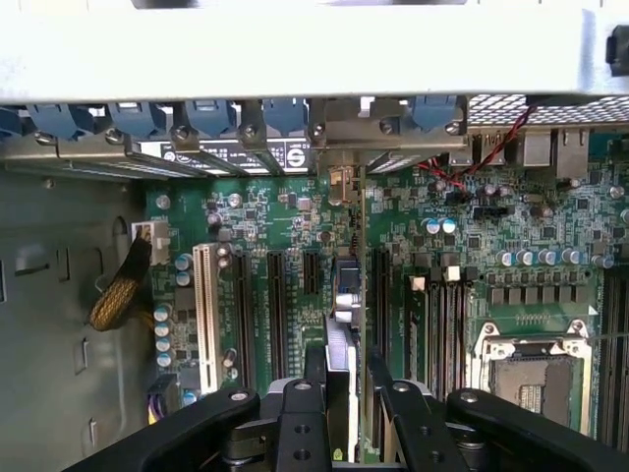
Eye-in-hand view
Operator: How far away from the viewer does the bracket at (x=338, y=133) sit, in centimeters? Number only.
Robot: 11.5
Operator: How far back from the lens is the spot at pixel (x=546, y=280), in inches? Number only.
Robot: 9.2
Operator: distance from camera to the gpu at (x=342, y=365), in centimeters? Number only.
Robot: 12.9
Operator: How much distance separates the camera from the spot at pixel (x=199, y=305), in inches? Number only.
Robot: 8.6
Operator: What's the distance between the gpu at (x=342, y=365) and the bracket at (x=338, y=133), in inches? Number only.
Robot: 2.9
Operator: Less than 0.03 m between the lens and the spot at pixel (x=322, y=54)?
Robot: Nope.
